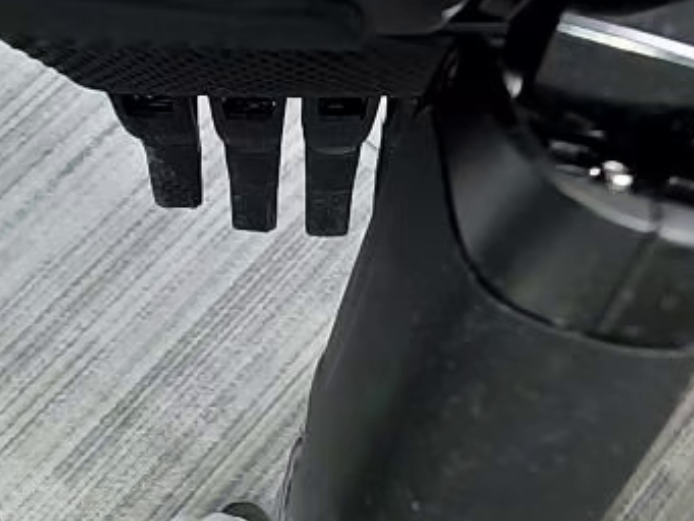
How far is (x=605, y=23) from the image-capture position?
0.178 feet

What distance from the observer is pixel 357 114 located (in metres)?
0.13

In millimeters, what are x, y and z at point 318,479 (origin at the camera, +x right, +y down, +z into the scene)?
(-4, 27, 80)

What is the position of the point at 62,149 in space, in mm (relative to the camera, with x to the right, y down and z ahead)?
(-272, -106, 562)

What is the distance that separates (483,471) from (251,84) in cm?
6.4

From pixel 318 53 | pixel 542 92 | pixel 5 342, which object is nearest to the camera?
pixel 542 92

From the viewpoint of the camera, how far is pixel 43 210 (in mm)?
553

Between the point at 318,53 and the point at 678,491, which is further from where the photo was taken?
the point at 678,491

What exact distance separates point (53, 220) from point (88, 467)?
0.22 metres

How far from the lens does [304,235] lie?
0.57 meters

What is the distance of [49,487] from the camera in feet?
1.71

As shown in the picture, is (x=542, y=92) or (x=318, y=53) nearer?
(x=542, y=92)

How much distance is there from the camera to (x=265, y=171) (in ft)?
0.58

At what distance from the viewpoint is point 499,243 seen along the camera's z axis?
5.5 centimetres

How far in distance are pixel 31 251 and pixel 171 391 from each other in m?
0.18

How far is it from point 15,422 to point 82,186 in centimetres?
21.4

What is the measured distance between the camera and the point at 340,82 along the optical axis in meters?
0.09

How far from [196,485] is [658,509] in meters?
0.40

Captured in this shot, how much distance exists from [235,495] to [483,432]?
1.676 ft

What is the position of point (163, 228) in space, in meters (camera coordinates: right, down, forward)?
(-0.171, -0.030, 0.561)

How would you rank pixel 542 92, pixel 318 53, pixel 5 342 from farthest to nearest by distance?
pixel 5 342 > pixel 318 53 > pixel 542 92

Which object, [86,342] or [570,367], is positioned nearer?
[570,367]

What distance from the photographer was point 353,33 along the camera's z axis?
6.0cm
